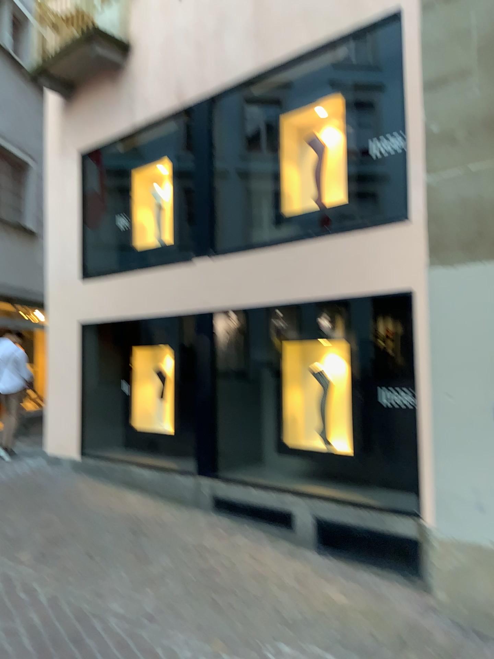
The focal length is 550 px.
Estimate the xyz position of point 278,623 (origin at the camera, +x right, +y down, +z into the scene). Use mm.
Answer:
(206, 1937, 3523)

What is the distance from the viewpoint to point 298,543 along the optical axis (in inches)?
183

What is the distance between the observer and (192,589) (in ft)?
12.9

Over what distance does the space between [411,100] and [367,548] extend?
346 cm

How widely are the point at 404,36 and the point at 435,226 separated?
5.25ft

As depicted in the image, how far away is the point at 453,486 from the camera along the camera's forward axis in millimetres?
3662

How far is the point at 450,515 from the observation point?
3654 mm

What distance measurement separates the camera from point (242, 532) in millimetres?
4895

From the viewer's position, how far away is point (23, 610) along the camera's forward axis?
11.6 ft

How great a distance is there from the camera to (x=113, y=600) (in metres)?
3.75

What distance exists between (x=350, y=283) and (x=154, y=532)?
110 inches

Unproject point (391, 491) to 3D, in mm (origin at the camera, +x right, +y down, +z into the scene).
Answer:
(1194, 1392, 4496)

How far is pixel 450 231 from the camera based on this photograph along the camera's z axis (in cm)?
382

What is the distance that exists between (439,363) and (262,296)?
1.77m

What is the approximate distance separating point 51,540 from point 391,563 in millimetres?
2804

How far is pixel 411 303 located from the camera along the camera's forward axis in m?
3.93

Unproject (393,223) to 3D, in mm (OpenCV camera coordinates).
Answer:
(1152, -767, 4262)
